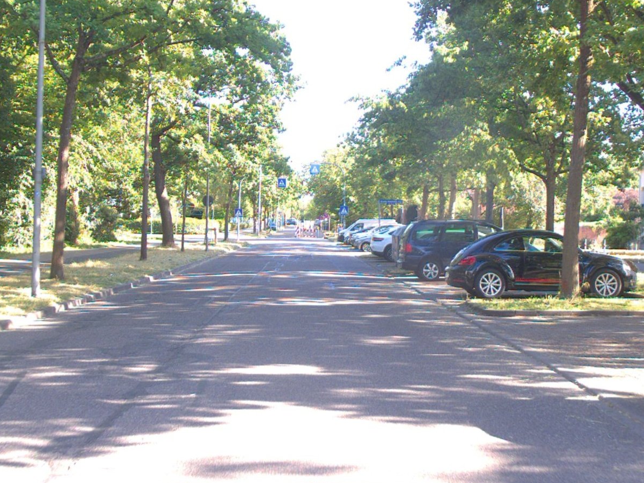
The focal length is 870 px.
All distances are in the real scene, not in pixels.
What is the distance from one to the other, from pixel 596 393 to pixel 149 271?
21.7 m

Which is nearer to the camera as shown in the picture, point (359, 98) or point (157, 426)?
point (157, 426)

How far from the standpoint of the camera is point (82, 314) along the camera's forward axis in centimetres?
1592

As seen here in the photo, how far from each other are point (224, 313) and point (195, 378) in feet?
21.6

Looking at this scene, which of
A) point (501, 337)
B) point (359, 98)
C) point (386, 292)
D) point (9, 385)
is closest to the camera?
point (9, 385)

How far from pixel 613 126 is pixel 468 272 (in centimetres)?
1715

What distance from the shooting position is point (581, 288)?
19.0 metres

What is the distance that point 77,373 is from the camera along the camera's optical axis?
9.18 metres

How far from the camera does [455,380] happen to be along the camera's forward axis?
28.8 feet

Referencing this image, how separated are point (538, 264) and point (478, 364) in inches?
370

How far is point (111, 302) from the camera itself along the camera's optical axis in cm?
1847

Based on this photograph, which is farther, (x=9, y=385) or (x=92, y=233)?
(x=92, y=233)

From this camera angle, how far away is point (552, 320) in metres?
14.6

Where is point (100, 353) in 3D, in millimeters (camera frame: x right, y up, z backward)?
(-2721, -1315, -10746)

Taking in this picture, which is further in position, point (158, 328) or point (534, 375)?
point (158, 328)

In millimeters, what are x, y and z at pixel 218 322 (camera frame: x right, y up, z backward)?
(-1665, -1242, -14083)

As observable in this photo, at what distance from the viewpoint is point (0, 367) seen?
31.4 feet

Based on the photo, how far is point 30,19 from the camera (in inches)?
743

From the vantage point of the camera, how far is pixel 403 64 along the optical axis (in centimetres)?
3151

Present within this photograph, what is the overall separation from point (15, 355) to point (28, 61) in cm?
1856

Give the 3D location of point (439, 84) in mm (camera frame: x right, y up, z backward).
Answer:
(4205, 5368, -31033)

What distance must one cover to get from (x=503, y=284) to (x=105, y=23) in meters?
11.2

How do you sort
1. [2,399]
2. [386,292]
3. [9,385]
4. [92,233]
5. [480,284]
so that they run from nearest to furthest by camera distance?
[2,399] < [9,385] < [480,284] < [386,292] < [92,233]
